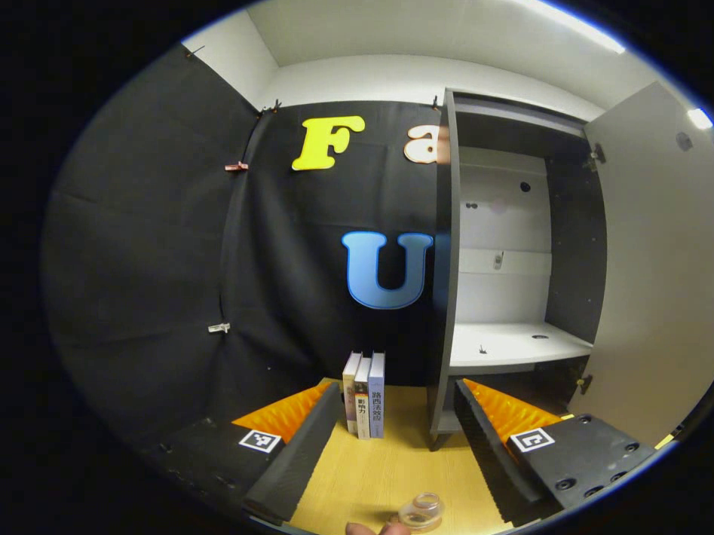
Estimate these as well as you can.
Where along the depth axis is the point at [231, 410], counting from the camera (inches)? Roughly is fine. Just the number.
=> 30
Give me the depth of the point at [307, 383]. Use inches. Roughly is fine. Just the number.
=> 36
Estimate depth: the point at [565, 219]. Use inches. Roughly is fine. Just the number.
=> 18
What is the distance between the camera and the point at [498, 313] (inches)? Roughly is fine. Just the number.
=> 23
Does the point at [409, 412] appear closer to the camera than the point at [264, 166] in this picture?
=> Yes.
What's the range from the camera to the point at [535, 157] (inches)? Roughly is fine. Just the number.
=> 21
